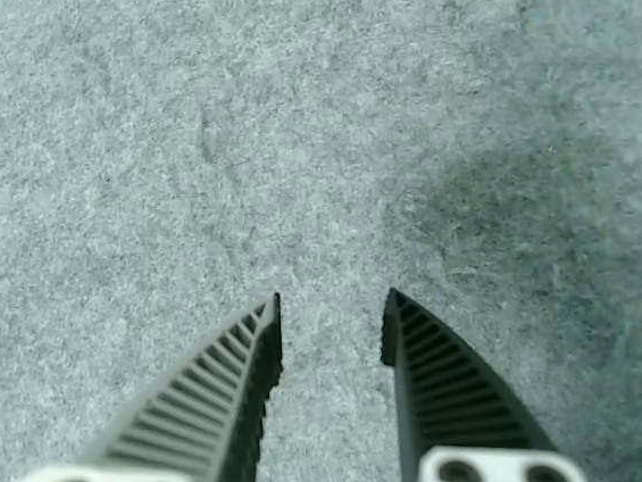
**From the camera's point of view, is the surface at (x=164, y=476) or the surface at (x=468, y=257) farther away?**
the surface at (x=468, y=257)

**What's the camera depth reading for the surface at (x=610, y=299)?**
approx. 19.6 cm

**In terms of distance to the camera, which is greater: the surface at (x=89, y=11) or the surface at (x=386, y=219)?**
the surface at (x=89, y=11)

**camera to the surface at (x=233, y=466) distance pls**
approx. 8.3 cm

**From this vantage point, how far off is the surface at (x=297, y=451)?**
approx. 21.7 cm

